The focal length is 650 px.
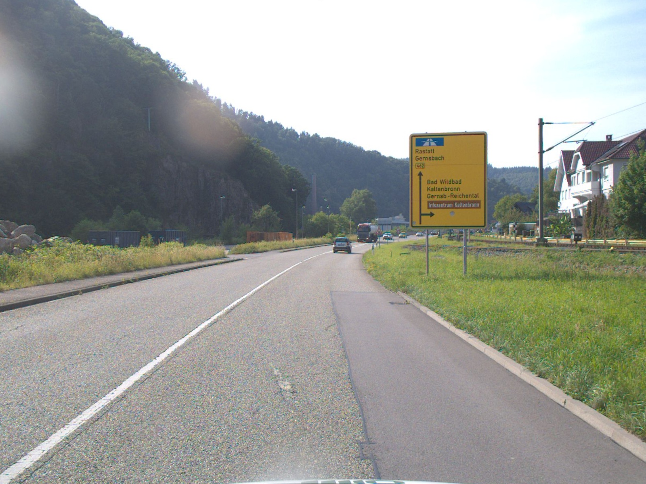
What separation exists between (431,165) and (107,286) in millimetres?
10800

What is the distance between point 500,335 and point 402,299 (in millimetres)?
8225

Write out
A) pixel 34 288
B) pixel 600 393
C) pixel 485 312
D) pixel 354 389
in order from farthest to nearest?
pixel 34 288 → pixel 485 312 → pixel 354 389 → pixel 600 393

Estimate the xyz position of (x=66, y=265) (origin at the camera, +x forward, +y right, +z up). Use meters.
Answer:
(20.65, -8.14, -0.71)

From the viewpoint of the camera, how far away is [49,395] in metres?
6.34

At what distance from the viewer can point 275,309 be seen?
1451 centimetres

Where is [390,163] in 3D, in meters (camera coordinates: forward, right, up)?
(21.71, 2.26, 2.49)

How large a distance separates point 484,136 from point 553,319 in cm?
1171

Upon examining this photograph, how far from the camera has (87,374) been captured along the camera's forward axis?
7381mm

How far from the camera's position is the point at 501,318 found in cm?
1091

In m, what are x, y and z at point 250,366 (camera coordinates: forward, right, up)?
(8.06, -0.90, -1.46)

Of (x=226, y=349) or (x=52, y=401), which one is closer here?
(x=52, y=401)

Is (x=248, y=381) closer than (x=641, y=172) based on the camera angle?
Yes

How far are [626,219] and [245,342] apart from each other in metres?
51.3

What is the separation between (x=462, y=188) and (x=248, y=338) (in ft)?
42.1

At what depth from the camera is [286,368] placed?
799cm

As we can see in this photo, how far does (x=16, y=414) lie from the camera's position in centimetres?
569

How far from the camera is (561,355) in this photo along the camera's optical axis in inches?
295

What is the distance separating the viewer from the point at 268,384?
7047 mm

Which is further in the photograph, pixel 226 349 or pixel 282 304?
pixel 282 304

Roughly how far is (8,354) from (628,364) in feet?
24.1

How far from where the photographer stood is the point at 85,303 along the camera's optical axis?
49.0ft

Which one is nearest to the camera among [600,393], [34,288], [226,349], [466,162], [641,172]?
[600,393]
